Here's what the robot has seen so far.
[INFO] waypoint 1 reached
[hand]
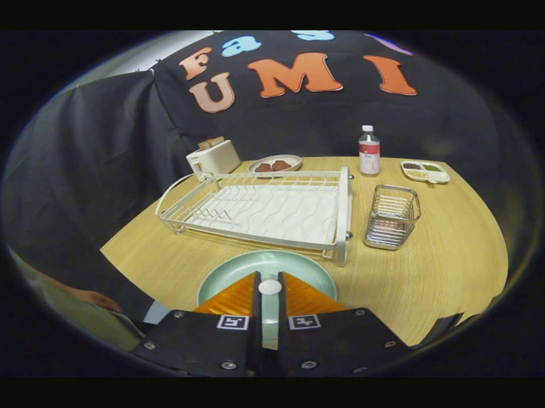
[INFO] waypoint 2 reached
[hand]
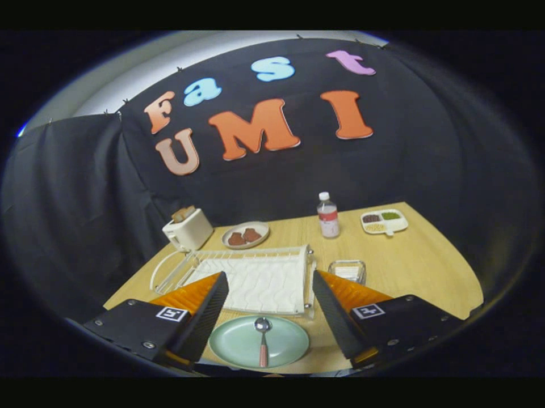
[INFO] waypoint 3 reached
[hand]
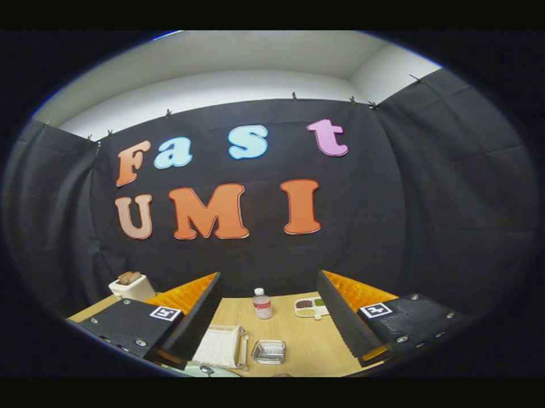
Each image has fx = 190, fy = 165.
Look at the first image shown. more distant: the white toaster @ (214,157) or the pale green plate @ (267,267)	the white toaster
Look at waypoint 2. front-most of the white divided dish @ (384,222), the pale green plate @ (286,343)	the pale green plate
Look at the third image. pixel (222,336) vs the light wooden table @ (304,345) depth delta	6.4 cm
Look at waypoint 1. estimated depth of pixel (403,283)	21.0 cm
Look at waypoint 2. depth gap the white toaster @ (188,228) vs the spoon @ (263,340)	42.0 cm
